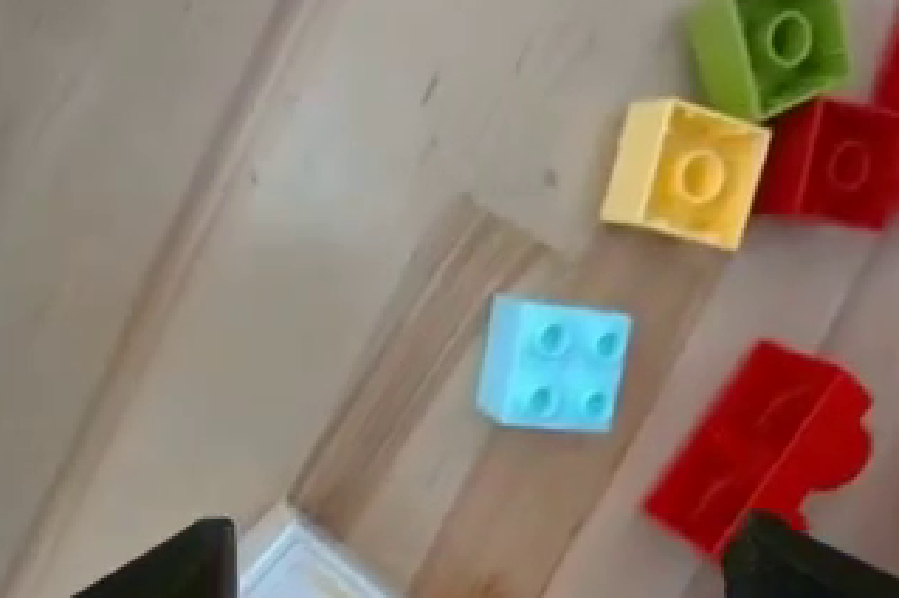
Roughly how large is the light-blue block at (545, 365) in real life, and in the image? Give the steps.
Real size ≈ 3.6 cm
Endpoints: (485, 357), (622, 377)
Apparent size = sqrt((622 - 485)^2 + (377 - 357)^2) = 138 px
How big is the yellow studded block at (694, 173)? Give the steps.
Real size ≈ 3.6 cm
Endpoints: (618, 154), (757, 189)
Apparent size = sqrt((757 - 618)^2 + (189 - 154)^2) = 143 px
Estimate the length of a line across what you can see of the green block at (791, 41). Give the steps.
Real size ≈ 3.8 cm
Endpoints: (700, 74), (844, 22)
Apparent size = sqrt((844 - 700)^2 + (74 - 22)^2) = 153 px
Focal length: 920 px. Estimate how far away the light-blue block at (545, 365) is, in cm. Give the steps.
Depth = focal length * real size / apparent size = 920 * 3.6 / 138 = 24.0 cm
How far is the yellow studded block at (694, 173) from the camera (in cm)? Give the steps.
Depth = focal length * real size / apparent size = 920 * 3.6 / 143 = 23.2 cm
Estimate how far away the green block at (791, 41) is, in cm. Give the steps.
Depth = focal length * real size / apparent size = 920 * 3.8 / 153 = 22.8 cm
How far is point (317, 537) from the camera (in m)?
0.226
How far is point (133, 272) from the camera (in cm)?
21.7
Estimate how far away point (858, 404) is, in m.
0.251
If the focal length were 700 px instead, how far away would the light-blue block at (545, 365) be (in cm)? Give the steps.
Depth = focal length * real size / apparent size = 700 * 3.6 / 138 = 18.3 cm
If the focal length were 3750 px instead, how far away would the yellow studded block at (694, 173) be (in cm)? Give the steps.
Depth = focal length * real size / apparent size = 3750 * 3.6 / 143 = 94.4 cm
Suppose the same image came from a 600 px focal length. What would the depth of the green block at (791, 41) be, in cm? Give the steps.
Depth = focal length * real size / apparent size = 600 * 3.8 / 153 = 14.9 cm
